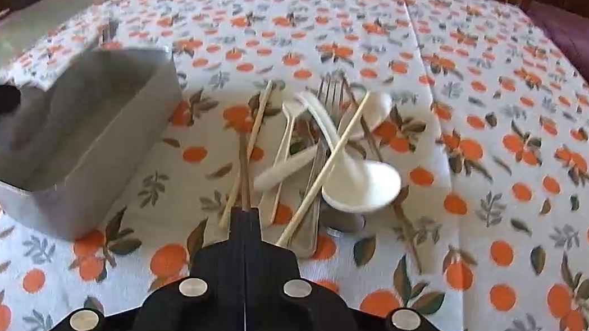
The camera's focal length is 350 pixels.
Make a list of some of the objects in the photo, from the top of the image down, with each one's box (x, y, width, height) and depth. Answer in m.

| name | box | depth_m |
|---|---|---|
| metal fork | [290, 74, 54, 185] | 0.350 |
| white ladle | [299, 92, 102, 122] | 0.247 |
| white ladle | [253, 92, 141, 101] | 0.297 |
| white ladle | [255, 99, 51, 128] | 0.303 |

